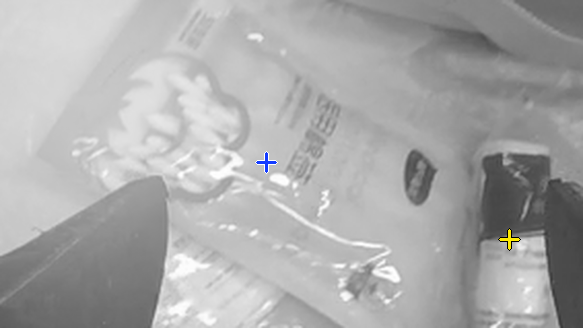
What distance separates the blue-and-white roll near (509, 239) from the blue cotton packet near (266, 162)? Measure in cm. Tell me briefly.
Straight line: 10.4cm.

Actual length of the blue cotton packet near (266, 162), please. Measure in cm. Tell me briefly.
16.8cm.

